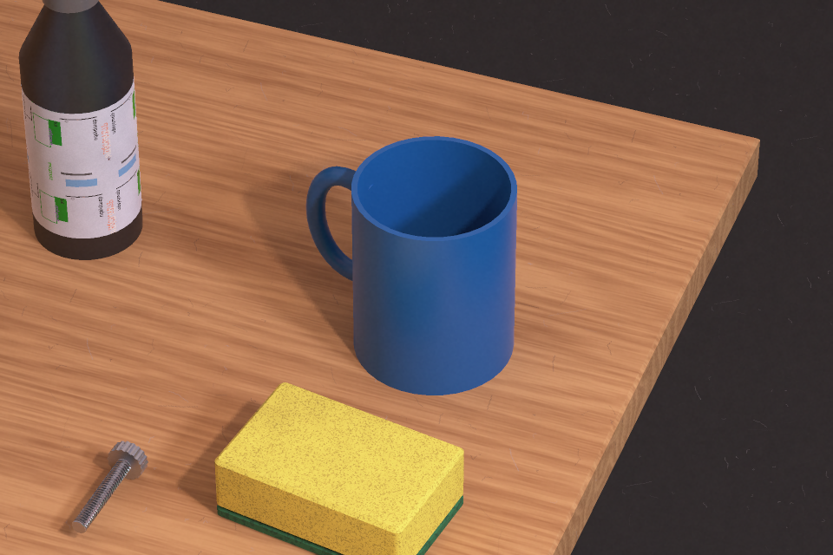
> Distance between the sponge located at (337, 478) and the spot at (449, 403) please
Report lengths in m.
roughly 0.11 m
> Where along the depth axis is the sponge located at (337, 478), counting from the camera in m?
Approximately 1.76 m.
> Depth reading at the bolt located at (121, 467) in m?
Looks like 1.80 m.
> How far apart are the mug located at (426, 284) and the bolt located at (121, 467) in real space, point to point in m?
Close to 0.17 m.
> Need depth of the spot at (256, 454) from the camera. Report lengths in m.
The spot at (256, 454) sits about 1.77 m away.
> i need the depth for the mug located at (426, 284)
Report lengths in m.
It's 1.81 m away.
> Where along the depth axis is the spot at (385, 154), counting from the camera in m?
Roughly 1.85 m from the viewpoint.
